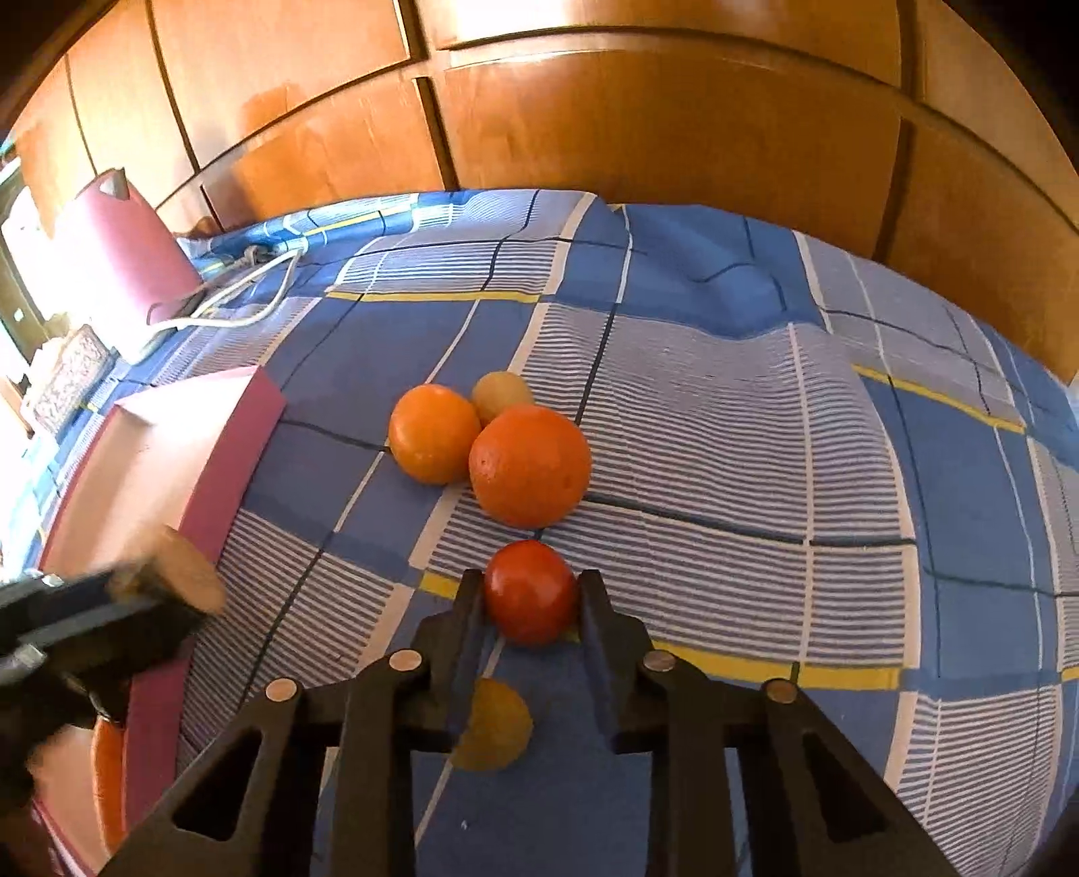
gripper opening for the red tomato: 1.0 in
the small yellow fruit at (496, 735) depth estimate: 3.5 in
